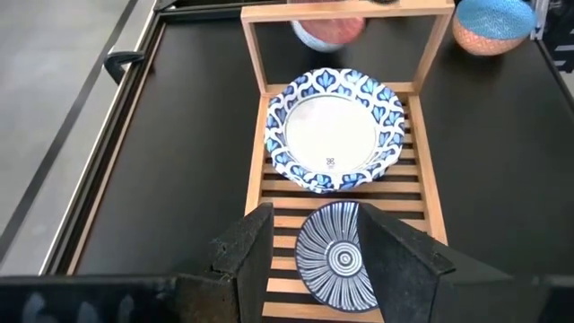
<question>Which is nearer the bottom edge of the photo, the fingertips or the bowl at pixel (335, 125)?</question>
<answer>The fingertips.</answer>
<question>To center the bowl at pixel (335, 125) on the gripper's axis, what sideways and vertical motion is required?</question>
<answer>Right 2.3 inches and down 1.5 inches.</answer>
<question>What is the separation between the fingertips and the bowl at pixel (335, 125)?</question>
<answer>13.3 inches.</answer>
